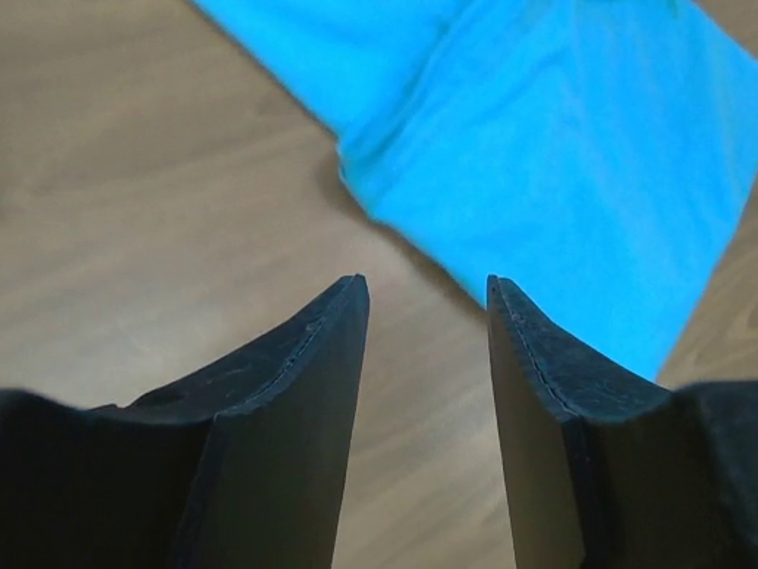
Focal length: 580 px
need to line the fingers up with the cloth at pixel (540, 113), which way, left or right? right
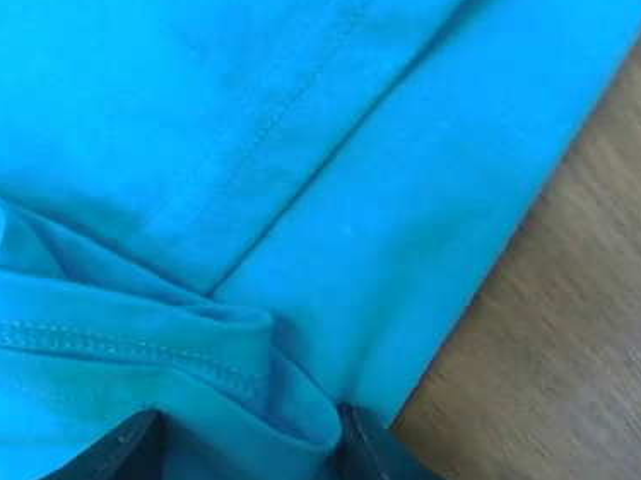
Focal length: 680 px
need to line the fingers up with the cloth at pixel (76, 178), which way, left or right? left
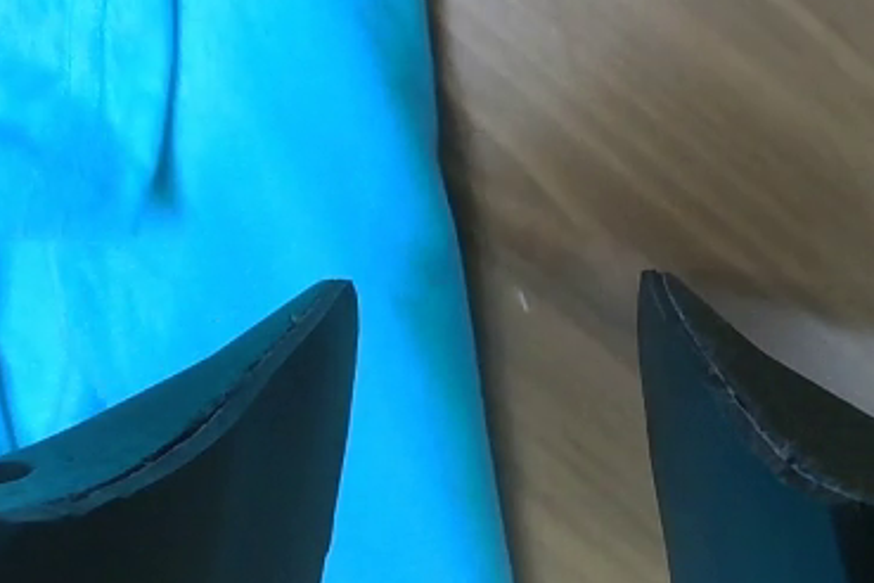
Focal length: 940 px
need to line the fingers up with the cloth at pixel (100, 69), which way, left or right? left
